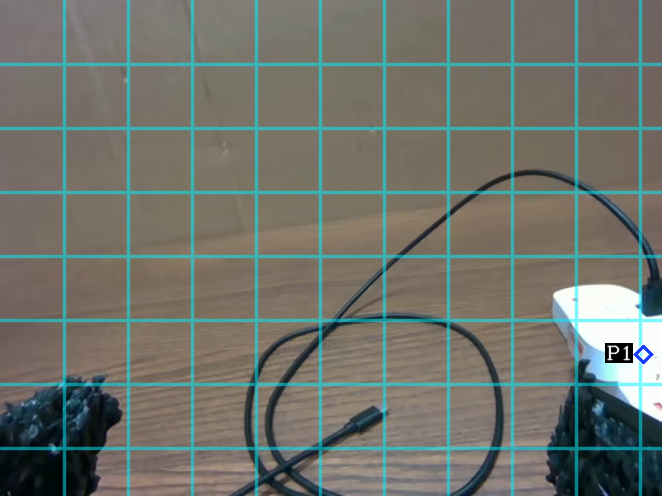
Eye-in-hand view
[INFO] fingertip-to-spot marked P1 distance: 10.2 inches
